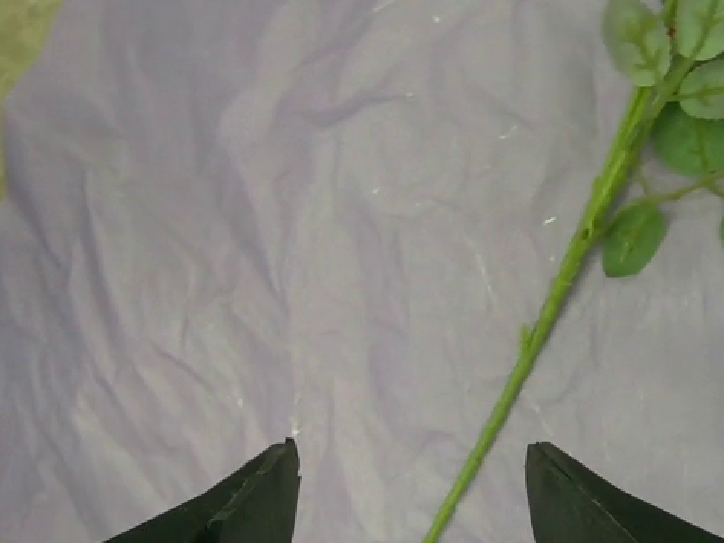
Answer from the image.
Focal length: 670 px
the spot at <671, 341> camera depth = 221 mm.
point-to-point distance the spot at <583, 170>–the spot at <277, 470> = 161 mm.
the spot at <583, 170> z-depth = 233 mm.
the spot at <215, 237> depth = 334 mm.
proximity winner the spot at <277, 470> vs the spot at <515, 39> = The spot at <277, 470>.
